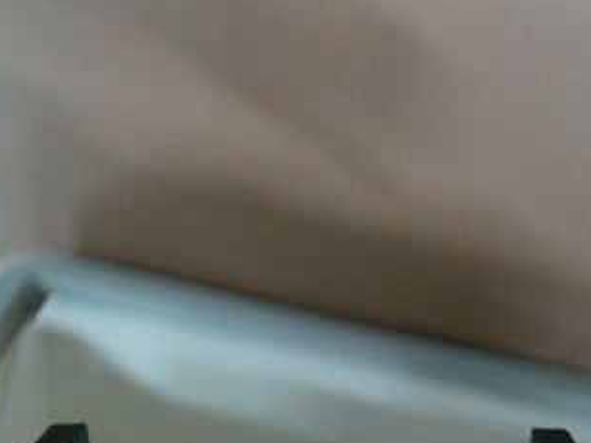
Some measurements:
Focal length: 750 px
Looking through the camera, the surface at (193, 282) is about 28.6 cm away.
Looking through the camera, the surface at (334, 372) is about 27.1 cm away.
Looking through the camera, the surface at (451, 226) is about 24.8 cm away.
